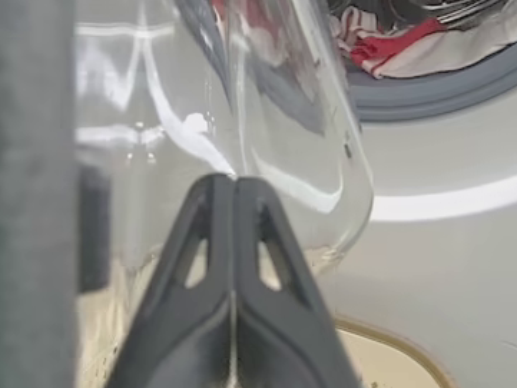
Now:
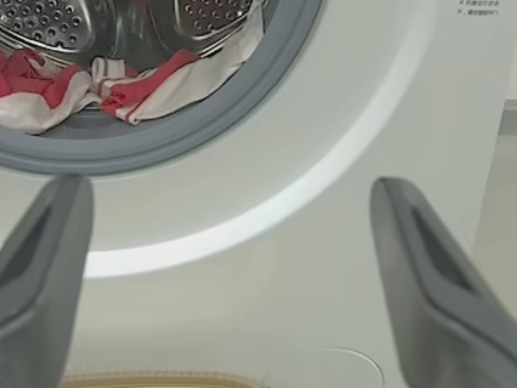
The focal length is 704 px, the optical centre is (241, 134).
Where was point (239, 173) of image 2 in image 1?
[471, 151]
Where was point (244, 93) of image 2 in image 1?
[502, 75]
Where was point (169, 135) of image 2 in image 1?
[411, 97]
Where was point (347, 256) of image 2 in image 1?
out of view
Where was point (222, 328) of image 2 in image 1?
[406, 292]
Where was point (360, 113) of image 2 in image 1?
out of view
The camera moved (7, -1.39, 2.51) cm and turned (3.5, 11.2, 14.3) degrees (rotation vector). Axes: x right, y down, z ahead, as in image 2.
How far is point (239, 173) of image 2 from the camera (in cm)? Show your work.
Match in image 1: (471, 151)
Lens distortion: small
Corrected for the turn = (471, 151) rotated by (-3.5, -11.2, -14.3) degrees = (330, 154)
Parallax in x = 330 - 239 = 91 px
Pixels from centre = 330 - 241 = 89 px
Depth = (focal length * move right - pixels from centre * move ahead) / parallax = (704 * 7 - 89 * 2.51) / 91 = (4928 - 223.39) / 91 = 4704.61 / 91 = 51.7 cm
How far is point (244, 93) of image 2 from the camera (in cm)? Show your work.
Match in image 1: (502, 75)
Lens distortion: small
Corrected for the turn = (502, 75) rotated by (-3.5, -11.2, -14.3) degrees = (339, 77)
Parallax in x = 339 - 244 = 95 px
Pixels from centre = 339 - 241 = 98 px
Depth = (focal length * move right - pixels from centre * move ahead) / parallax = (704 * 7 - 98 * 2.51) / 95 = (4928 - 245.98) / 95 = 4682.02 / 95 = 49.3 cm
